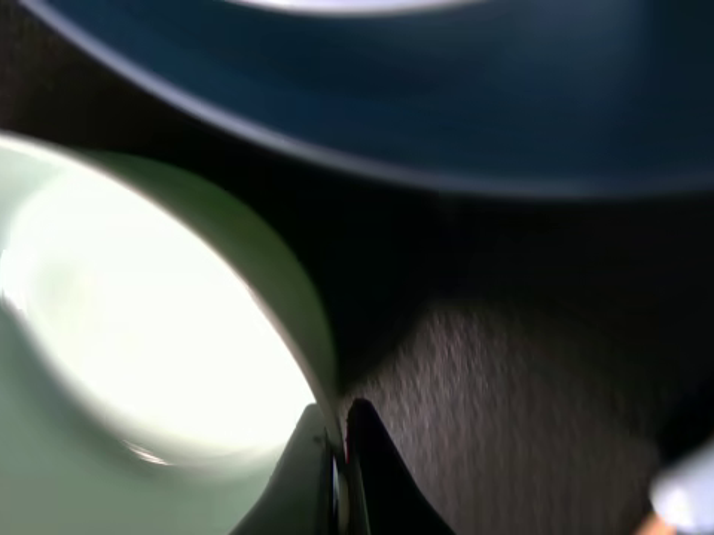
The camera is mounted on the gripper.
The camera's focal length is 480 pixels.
So how far away from us is the point at 391,372 in this picture? -> 12.4 cm
I'd like to know the distance between the point at 296,64 and the point at 500,256. -> 6.0 cm
How far apart are the point at 391,372 and the point at 436,305 in real space, point to point? -> 2.2 cm
